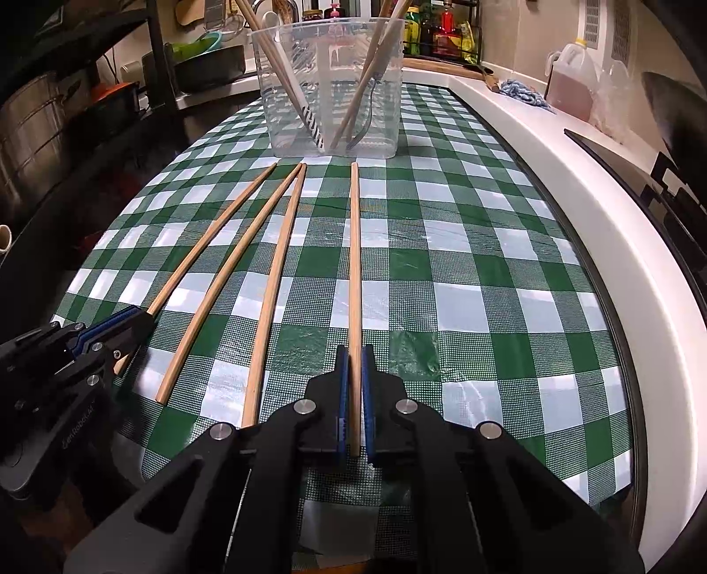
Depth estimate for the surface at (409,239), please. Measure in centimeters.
18 centimeters
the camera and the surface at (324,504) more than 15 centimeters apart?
Nope
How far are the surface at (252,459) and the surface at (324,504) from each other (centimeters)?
5 centimeters
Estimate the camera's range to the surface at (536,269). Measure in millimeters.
164 millimeters
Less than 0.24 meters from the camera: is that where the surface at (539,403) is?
Yep
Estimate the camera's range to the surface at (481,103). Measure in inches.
13 inches
